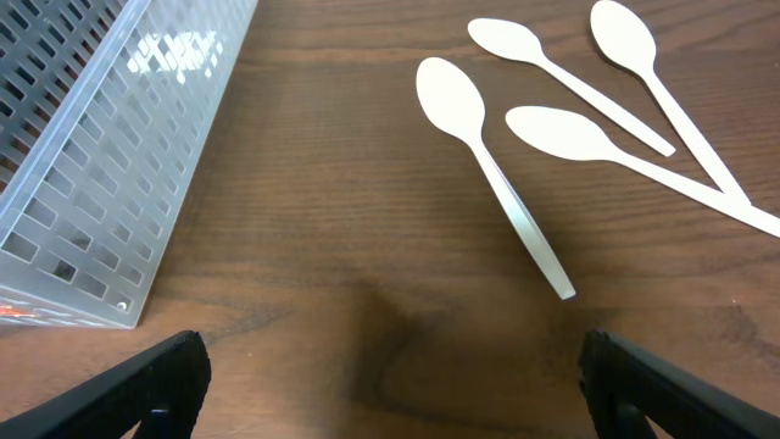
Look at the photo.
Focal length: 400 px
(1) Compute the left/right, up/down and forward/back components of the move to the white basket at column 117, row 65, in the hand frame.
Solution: left by 12.2 cm, up by 6.0 cm, forward by 11.6 cm
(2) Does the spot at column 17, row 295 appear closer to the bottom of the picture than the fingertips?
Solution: no
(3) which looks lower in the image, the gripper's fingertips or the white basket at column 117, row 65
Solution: the gripper's fingertips
